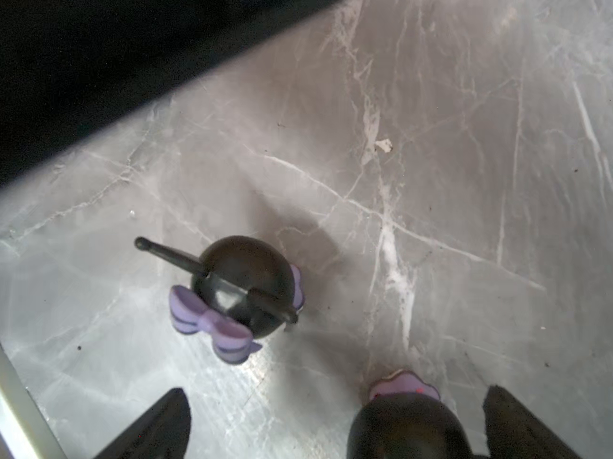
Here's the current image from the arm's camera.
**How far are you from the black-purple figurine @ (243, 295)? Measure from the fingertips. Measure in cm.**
4.3 cm

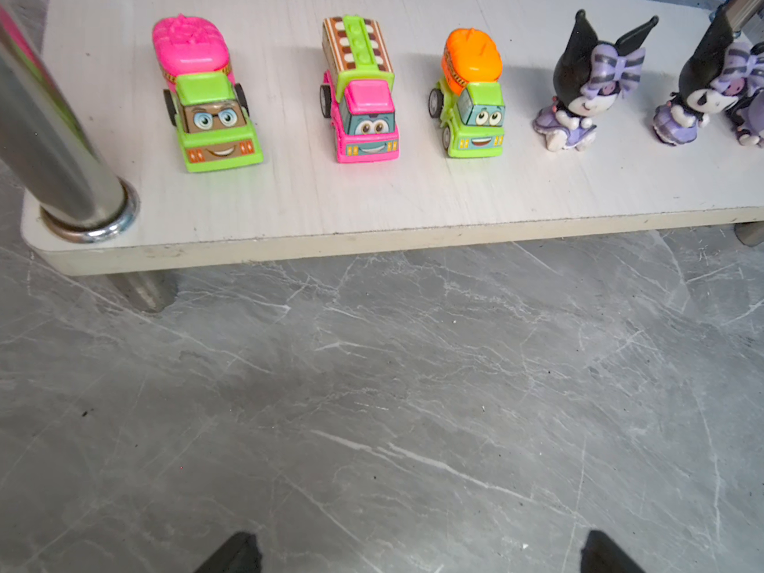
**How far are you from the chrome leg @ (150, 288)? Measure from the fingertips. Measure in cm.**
17.5 cm

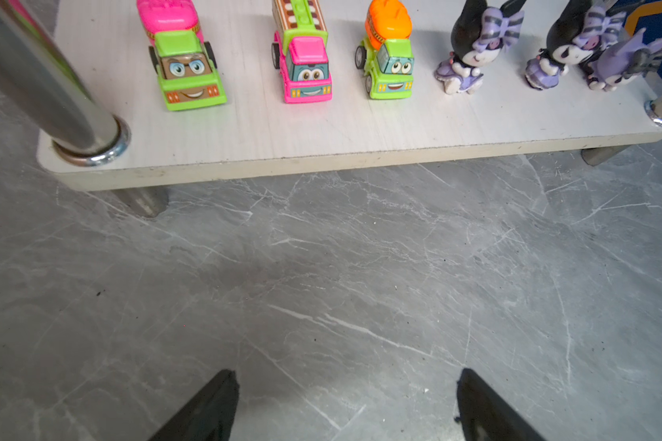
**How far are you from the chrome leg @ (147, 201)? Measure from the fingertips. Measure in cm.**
16.7 cm

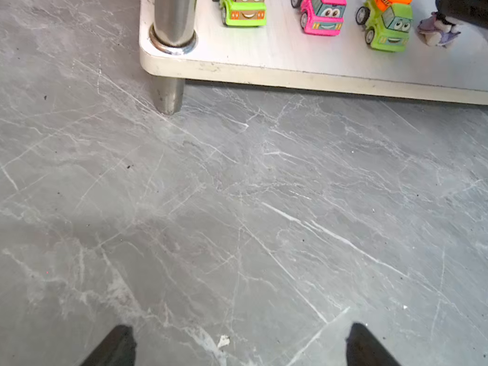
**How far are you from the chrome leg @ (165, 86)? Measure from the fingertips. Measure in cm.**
17.7 cm

